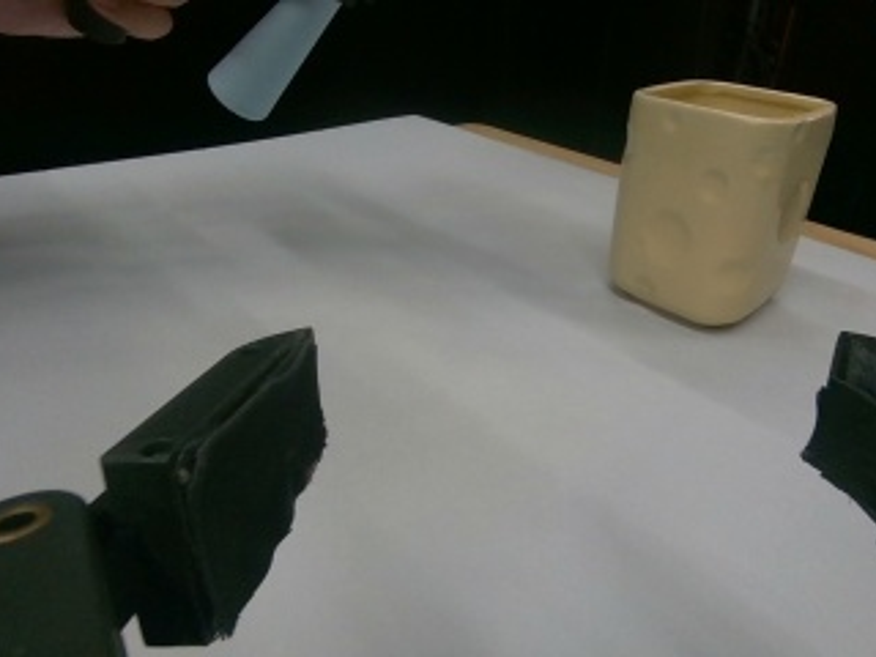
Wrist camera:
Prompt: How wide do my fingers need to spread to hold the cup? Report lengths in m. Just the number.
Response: 0.096

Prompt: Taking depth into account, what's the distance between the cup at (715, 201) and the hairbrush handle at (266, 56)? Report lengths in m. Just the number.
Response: 0.219

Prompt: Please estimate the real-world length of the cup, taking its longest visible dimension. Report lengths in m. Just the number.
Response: 0.138

